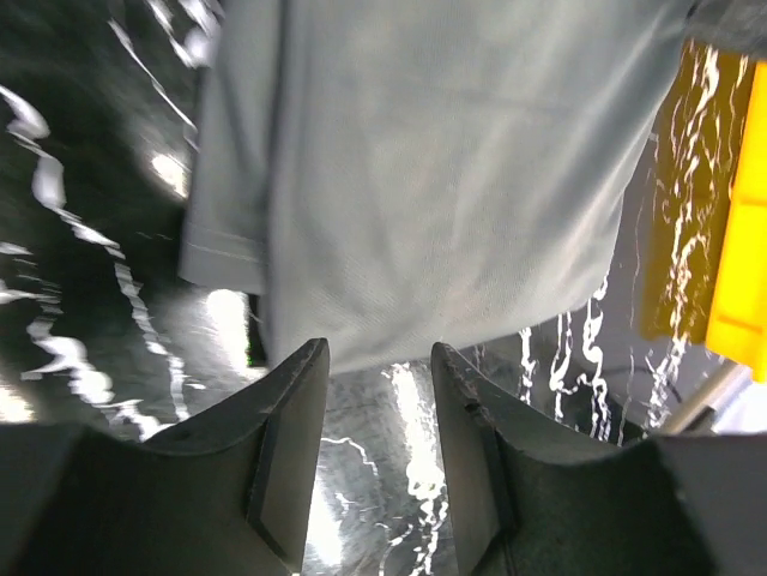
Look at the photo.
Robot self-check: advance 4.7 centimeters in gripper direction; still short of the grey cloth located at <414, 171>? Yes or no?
yes
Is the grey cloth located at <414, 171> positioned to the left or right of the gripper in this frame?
right
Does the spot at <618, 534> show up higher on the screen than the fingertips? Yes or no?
no
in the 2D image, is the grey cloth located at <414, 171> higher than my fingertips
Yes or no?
yes
